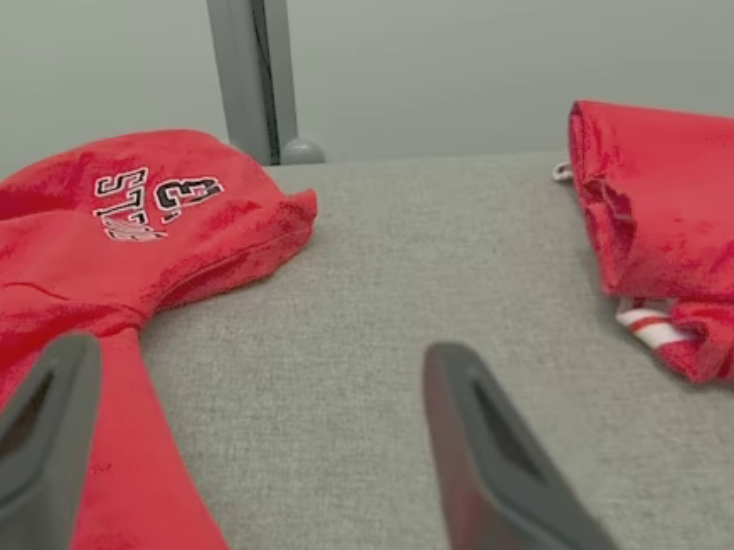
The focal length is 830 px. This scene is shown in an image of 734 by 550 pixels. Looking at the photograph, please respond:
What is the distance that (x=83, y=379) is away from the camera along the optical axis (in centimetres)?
9.4

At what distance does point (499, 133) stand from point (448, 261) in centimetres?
41.3

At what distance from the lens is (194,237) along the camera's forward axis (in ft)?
1.09

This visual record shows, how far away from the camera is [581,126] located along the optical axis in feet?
1.33

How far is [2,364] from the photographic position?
0.26 meters

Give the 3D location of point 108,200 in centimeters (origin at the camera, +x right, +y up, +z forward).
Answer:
(-12.1, 3.5, 37.7)

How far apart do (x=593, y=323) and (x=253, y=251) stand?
13.3 cm

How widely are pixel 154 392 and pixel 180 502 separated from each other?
2.40 inches

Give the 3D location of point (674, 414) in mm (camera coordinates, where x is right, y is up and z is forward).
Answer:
(97, -45, 273)

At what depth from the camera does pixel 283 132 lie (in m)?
0.75

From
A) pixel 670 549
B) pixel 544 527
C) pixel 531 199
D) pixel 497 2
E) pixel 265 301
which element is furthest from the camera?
pixel 497 2

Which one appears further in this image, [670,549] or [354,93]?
[354,93]

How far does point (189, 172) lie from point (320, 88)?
351 mm

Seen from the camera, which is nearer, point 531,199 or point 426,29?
point 531,199

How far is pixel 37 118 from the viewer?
741mm

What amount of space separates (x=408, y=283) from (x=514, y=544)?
0.858 ft

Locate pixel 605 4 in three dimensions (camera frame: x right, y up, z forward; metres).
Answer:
(0.184, 0.212, 0.681)

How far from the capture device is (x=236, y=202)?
0.36 m

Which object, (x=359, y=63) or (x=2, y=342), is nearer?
(x=2, y=342)

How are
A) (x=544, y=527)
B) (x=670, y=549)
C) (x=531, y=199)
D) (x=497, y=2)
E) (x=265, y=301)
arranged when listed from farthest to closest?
(x=497, y=2)
(x=531, y=199)
(x=265, y=301)
(x=670, y=549)
(x=544, y=527)

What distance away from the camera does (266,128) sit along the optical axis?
0.76 m

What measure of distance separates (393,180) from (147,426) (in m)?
0.24

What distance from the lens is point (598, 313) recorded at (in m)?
0.32
